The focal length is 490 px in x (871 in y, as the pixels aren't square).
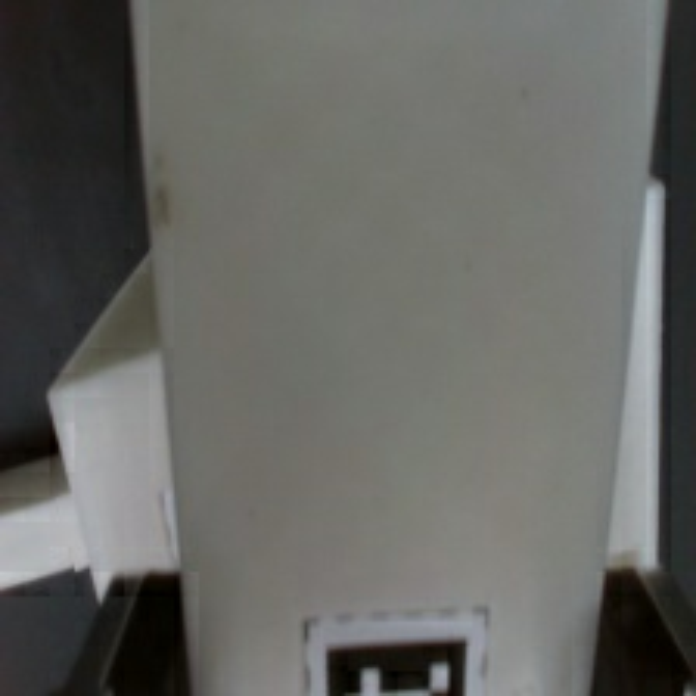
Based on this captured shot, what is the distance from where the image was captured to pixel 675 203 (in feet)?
0.760

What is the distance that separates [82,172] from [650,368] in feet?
0.720

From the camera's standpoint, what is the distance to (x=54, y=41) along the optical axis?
0.208m

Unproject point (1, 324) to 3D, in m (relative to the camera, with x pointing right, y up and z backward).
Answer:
(-0.160, 0.005, -0.224)

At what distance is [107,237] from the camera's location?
22.3cm

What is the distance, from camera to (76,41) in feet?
0.683

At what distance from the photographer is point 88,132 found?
0.214m

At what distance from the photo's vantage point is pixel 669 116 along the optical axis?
0.735ft

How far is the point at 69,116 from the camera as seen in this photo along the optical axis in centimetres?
21.3

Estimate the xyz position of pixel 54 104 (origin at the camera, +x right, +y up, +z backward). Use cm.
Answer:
(-12.9, 5.8, -21.2)

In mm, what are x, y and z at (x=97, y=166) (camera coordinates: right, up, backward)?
(-113, 44, -218)

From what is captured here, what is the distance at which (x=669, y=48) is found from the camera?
0.218 meters

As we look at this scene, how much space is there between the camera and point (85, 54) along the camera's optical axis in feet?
0.687
